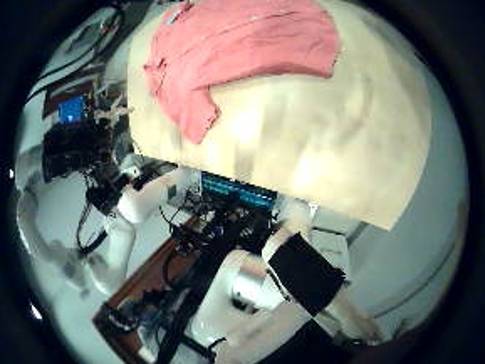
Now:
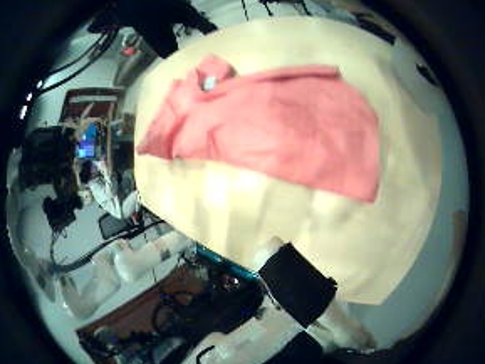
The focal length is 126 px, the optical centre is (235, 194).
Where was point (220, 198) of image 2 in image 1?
[227, 113]
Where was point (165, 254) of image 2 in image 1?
[171, 190]
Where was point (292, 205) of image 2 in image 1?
[299, 107]
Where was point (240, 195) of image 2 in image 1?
[248, 105]
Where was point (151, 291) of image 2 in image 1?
[160, 253]
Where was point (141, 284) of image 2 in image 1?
[150, 248]
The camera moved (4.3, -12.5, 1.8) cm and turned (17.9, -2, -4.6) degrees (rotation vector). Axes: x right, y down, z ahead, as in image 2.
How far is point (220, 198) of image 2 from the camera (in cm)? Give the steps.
Match in image 1: (227, 113)
Lens distortion: too large to triangulate
Estimated depth ≈ 33.8 cm
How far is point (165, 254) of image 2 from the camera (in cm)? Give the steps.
Match in image 1: (171, 190)
Lens distortion: too large to triangulate
Estimated depth ≈ 41.2 cm
